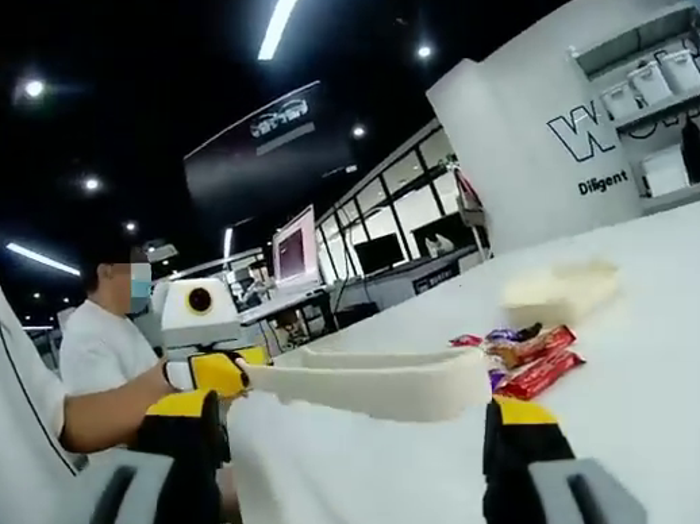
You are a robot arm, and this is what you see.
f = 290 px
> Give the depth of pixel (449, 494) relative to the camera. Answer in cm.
Roughly 12.4 cm.
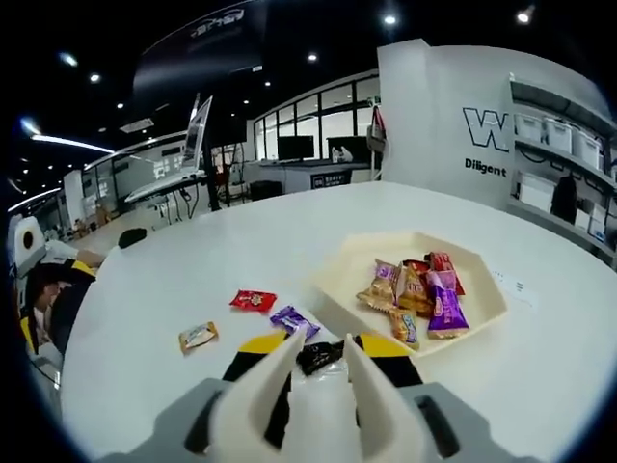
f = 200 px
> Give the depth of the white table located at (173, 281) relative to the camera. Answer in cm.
Roughly 23.3 cm.
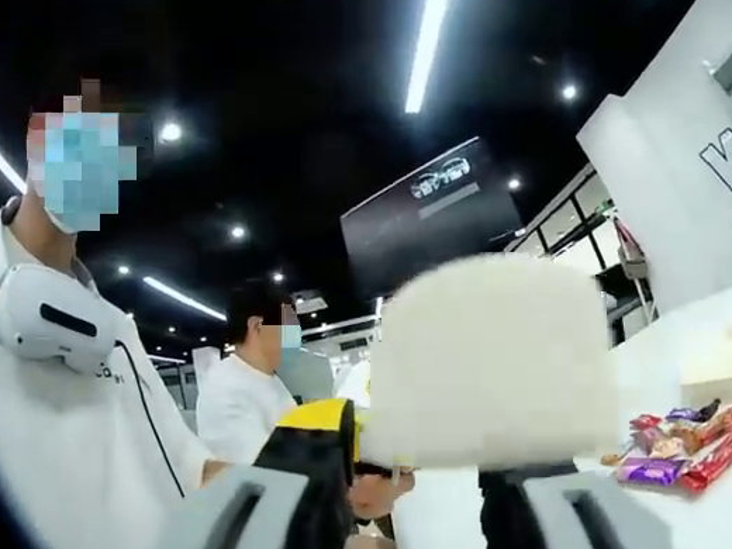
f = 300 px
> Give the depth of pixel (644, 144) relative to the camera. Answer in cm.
Roughly 148.7 cm.
